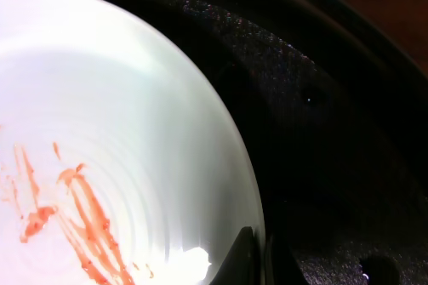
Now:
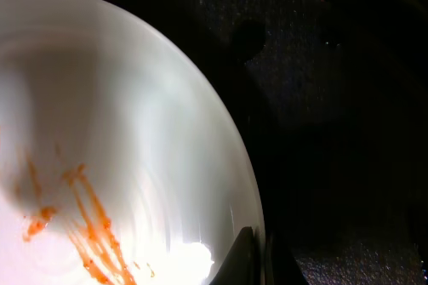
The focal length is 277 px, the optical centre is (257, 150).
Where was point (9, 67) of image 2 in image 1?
out of view
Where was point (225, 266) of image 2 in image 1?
on the gripper
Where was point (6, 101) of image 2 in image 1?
out of view
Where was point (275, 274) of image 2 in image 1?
on the gripper
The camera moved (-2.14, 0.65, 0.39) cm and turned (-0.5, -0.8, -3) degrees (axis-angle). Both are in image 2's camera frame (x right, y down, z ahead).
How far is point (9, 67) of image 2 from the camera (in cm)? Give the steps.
In image 1: out of view, so can't triangulate
Estimated depth ≈ 11.4 cm
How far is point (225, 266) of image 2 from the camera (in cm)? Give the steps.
In image 1: it moves with the camera, so can't triangulate
Estimated depth ≈ 6.7 cm
